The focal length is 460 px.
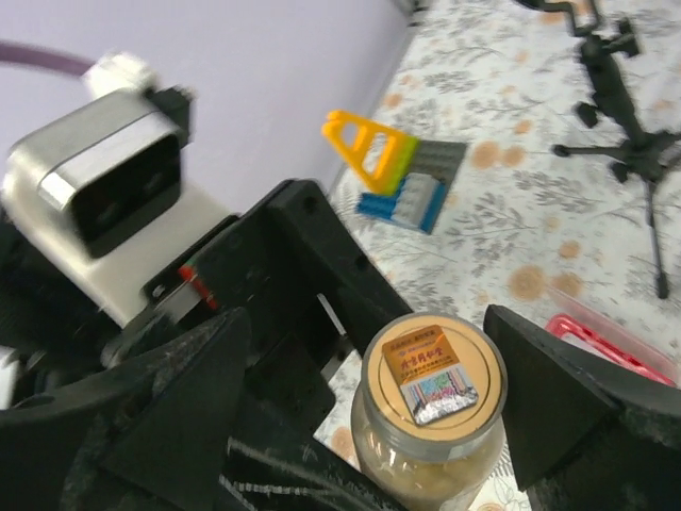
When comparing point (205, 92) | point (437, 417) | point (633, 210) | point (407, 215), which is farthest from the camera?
point (205, 92)

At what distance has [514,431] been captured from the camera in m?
0.121

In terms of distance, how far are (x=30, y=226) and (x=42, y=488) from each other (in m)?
0.115

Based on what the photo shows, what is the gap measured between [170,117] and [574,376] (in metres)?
0.140

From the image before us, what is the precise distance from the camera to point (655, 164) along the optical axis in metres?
0.370

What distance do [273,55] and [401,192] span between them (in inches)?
12.50

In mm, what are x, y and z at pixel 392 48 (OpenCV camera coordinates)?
(96, -379, 840)

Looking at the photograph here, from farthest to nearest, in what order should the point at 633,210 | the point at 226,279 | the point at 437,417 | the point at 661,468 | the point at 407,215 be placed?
the point at 407,215 → the point at 633,210 → the point at 226,279 → the point at 437,417 → the point at 661,468

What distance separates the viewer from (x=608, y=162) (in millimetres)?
453

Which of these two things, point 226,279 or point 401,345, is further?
point 226,279

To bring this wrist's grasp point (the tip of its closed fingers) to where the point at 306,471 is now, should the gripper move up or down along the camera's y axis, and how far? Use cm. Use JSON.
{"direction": "down", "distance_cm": 4.9}

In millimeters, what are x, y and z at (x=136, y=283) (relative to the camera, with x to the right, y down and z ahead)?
(-72, 10, 168)

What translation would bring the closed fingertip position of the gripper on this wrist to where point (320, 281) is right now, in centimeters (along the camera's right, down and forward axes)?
(-1.6, -0.9, 4.8)

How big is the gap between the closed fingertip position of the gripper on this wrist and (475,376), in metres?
0.041

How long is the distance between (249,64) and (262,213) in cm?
60.2

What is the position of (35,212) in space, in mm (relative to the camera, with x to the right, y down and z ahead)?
(-90, -13, 141)

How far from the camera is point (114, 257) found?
16.4 centimetres

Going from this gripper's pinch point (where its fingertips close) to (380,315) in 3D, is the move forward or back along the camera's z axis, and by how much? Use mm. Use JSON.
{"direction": "forward", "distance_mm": 37}

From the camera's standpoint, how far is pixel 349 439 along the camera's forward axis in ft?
1.852

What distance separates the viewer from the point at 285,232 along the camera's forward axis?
18.9 cm

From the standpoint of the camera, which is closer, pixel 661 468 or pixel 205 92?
pixel 661 468

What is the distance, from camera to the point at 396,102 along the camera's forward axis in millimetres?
727

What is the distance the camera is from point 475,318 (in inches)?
19.82

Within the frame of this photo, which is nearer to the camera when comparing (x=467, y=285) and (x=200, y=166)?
(x=467, y=285)

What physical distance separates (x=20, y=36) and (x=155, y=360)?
629mm

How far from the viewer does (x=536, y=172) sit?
508 mm
